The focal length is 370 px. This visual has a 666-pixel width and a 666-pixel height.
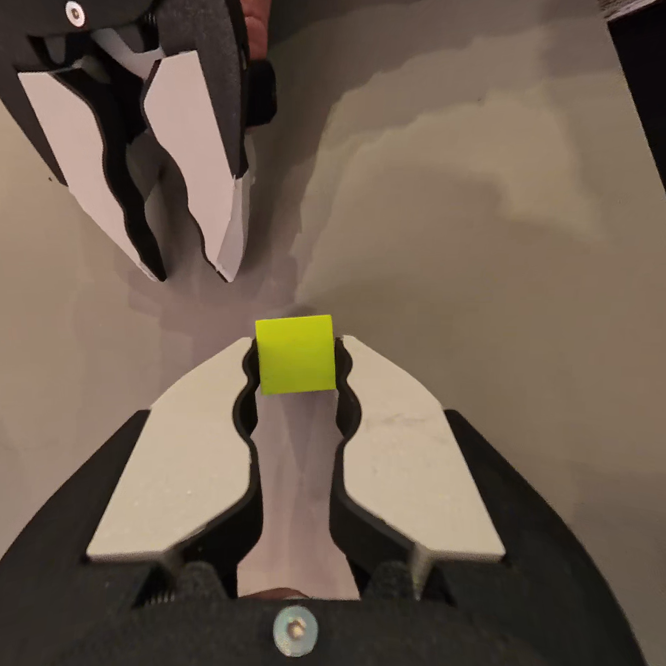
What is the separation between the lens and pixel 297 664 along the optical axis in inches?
1.62

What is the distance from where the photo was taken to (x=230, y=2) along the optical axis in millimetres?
124

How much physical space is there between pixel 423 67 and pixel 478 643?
254 millimetres

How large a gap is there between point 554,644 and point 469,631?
0.044 ft

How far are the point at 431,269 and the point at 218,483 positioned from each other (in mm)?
174

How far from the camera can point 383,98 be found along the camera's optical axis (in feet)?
0.724

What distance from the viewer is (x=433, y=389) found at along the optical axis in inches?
8.17

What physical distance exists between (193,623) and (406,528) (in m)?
0.037

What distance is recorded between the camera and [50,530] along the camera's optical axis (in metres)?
0.057

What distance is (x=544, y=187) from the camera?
0.220m

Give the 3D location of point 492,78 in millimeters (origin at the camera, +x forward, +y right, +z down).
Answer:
(224, 82, -132)

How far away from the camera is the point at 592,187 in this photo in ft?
0.727

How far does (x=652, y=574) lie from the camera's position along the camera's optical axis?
204mm

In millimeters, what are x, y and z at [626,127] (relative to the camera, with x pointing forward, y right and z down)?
(225, 151, -104)

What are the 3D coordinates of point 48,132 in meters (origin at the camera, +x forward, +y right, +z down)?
(0.148, -0.115, -0.079)

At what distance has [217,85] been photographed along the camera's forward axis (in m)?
0.134
